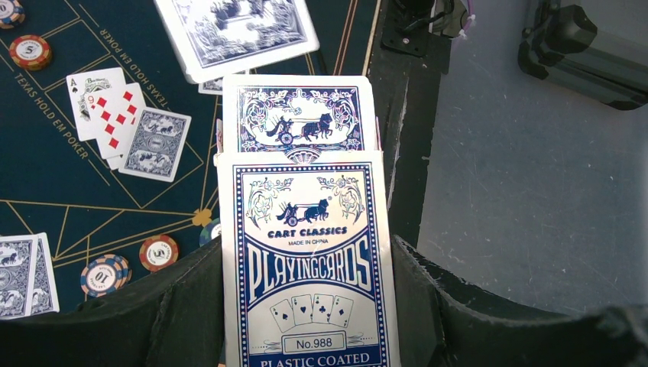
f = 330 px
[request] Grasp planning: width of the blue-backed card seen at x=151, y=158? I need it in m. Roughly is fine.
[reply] around 0.06 metres
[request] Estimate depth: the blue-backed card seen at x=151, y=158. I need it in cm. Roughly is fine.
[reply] around 39 centimetres
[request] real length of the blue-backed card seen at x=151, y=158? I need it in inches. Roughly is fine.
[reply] around 3 inches
